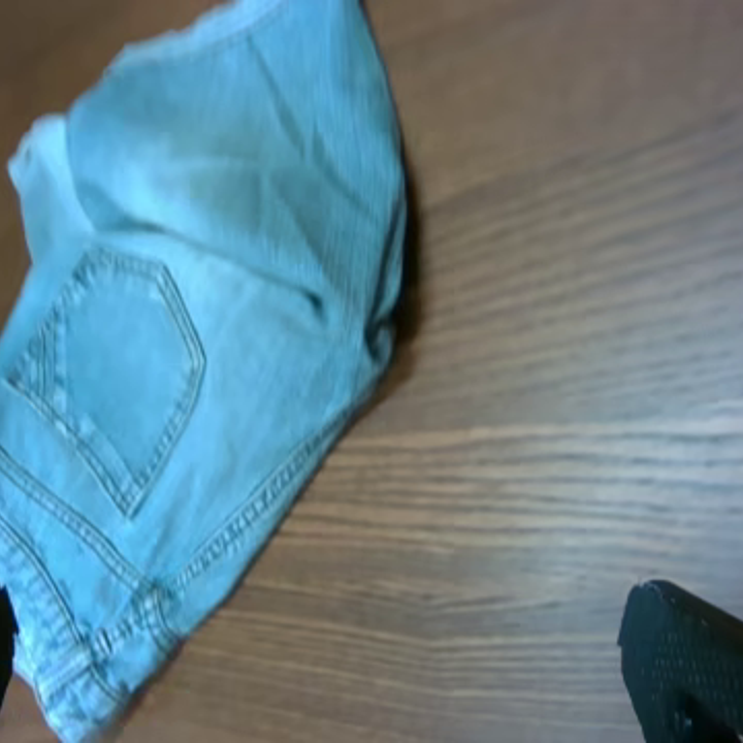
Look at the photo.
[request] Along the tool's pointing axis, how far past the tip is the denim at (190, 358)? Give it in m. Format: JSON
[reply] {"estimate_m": 0.258}
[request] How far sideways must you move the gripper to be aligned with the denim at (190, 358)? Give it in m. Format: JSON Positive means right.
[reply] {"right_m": -0.069}
